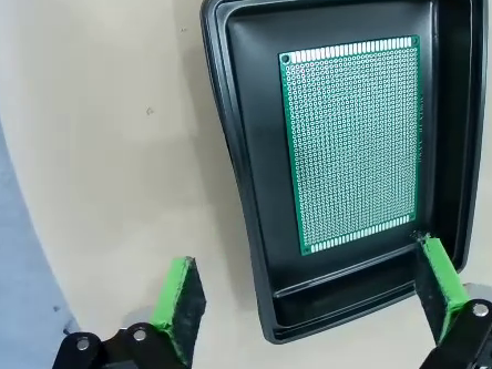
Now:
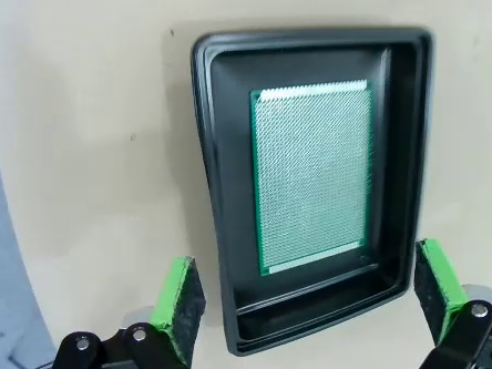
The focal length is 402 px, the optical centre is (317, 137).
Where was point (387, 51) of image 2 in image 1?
[433, 1]
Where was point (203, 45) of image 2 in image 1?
[214, 3]
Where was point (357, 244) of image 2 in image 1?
[408, 218]
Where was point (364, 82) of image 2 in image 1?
[409, 38]
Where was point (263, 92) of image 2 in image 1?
[293, 54]
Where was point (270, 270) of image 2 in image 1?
[312, 249]
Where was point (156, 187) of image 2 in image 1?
[179, 167]
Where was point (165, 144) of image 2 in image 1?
[186, 118]
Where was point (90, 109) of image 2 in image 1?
[99, 85]
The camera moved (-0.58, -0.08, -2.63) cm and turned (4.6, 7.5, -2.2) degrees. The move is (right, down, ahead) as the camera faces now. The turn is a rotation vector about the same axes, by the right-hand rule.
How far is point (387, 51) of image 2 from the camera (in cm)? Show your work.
Same point in image 1: (433, 1)
Lens distortion: too large to triangulate
Estimated depth ≈ 24.2 cm
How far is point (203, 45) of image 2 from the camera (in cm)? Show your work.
Same point in image 1: (214, 3)
Lens distortion: too large to triangulate
Estimated depth ≈ 16.2 cm
